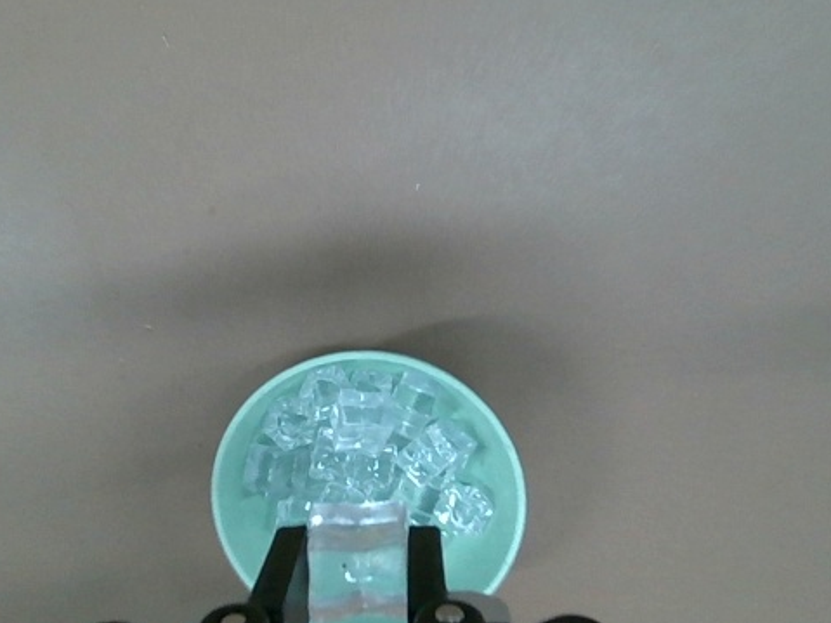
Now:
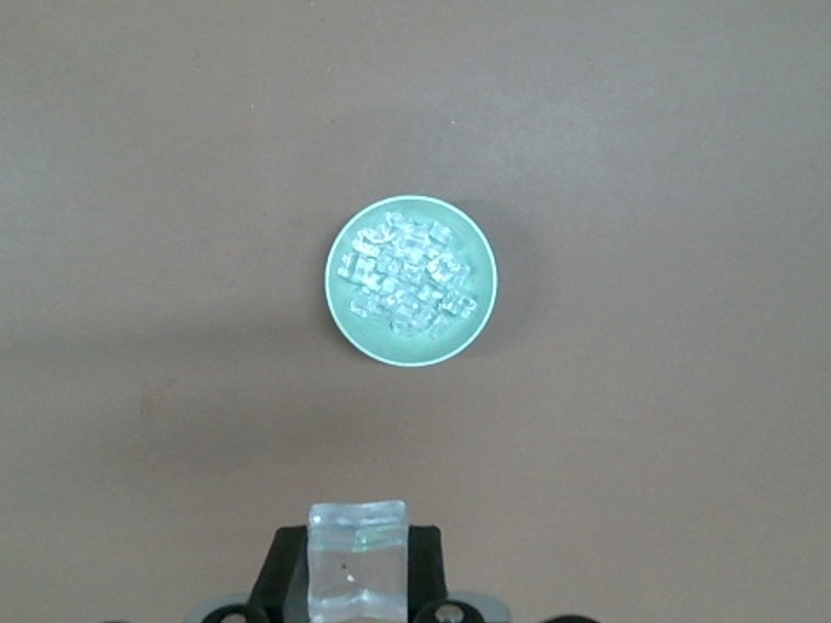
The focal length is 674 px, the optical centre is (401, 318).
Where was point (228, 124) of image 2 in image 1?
[36, 236]
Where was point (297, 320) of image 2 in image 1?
[201, 540]
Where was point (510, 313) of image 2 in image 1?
[555, 499]
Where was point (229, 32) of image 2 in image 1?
[12, 80]
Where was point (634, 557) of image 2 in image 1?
out of view
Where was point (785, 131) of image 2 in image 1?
out of view
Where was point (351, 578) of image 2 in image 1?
moved
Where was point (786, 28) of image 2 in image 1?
out of view
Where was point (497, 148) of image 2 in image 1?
[500, 225]
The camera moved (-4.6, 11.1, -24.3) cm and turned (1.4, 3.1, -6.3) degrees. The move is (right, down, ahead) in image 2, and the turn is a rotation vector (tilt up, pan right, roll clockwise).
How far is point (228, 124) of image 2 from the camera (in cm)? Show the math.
Same point in image 1: (36, 236)
Lens distortion: small
Corrected for the turn = (36, 236) rotated by (-1.4, -3.1, 6.3) degrees = (0, 208)
Parallax in x = 0 - 228 = -228 px
Pixels from centre = 0 - 401 = -401 px
Depth = (focal length * move right - pixels from centre * move ahead) / parallax = (674 * (-4.6) - (-401) * (-24.3)) / (-228) = (-3100.4 - 9744.3) / (-228) = -12844.7 / (-228) = 56.3 cm
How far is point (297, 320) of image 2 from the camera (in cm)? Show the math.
Same point in image 1: (201, 540)
Lens distortion: small
Corrected for the turn = (201, 540) rotated by (-1.4, -3.1, 6.3) degrees = (134, 537)
Parallax in y = 537 - 320 = 217 px
Pixels from centre = 537 - 318 = 219 px
Depth = (focal length * move down - pixels from centre * move ahead) / parallax = (674 * 11.1 - 219 * (-24.3)) / 217 = (7481.4 - (-5321.7)) / 217 = 12803.1 / 217 = 59.0 cm
